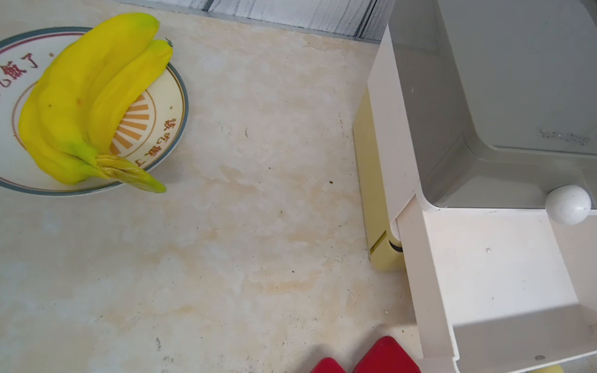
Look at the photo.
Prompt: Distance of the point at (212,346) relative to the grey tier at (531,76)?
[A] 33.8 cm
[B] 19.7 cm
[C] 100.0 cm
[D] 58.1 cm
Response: A

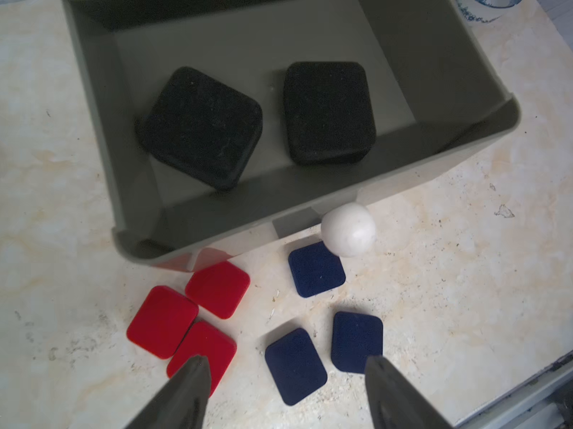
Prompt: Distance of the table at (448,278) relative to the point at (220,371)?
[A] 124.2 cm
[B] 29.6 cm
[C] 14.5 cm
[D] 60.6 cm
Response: B

